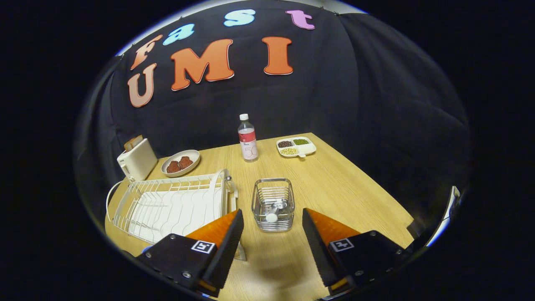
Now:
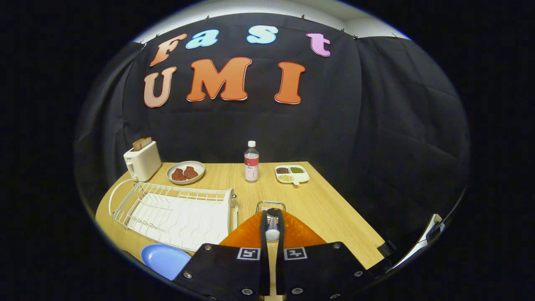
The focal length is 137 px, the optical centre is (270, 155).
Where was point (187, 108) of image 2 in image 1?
[173, 98]
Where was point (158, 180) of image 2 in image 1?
[153, 177]
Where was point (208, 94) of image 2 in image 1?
[193, 79]
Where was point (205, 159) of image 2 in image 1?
[200, 147]
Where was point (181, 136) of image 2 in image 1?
[173, 127]
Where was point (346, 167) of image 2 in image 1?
[353, 137]
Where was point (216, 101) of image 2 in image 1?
[202, 84]
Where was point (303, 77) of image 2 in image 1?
[291, 49]
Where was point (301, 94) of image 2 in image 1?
[292, 64]
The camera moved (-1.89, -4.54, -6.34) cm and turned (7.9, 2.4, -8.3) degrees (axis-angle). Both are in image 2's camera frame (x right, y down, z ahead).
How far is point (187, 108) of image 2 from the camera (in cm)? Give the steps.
In image 1: (173, 98)
Lens distortion: too large to triangulate
Depth by eye ≈ 61.4 cm
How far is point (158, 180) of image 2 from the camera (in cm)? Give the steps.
In image 1: (153, 177)
Lens distortion: too large to triangulate
Depth by eye ≈ 45.1 cm
